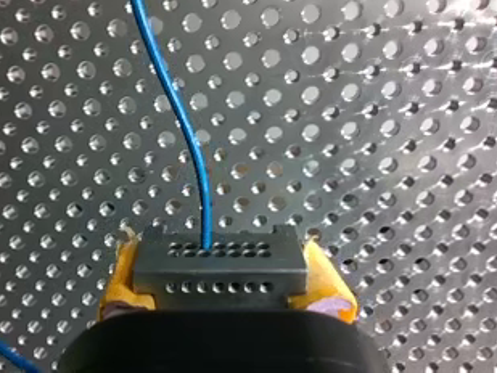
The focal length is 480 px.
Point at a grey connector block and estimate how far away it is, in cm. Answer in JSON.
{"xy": [240, 275], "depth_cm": 11.3}
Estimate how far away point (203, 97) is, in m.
0.261
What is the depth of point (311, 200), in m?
0.276
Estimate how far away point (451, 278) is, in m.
0.281
